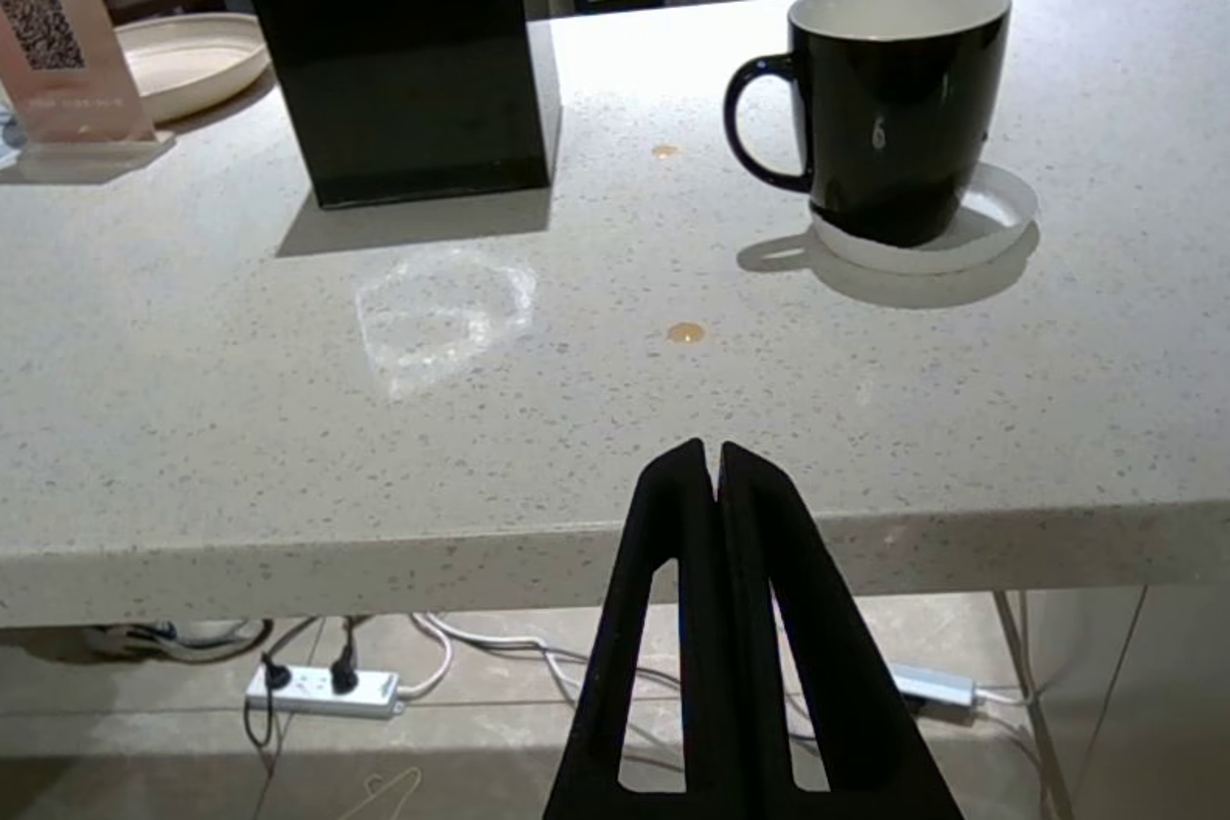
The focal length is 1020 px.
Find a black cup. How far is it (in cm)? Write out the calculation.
Location: (895, 101)
Opposite edges: (741, 68), (990, 124)
Span in the image = √((990 − 741)² + (124 − 68)²) = 255 px
Physical span ≈ 10.8 cm
Depth = focal length × physical span ÷ span in the image = 1020 × 10.8 ÷ 255 = 43.2 cm
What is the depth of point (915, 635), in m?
1.405
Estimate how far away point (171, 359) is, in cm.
43.2
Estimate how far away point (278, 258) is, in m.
0.501
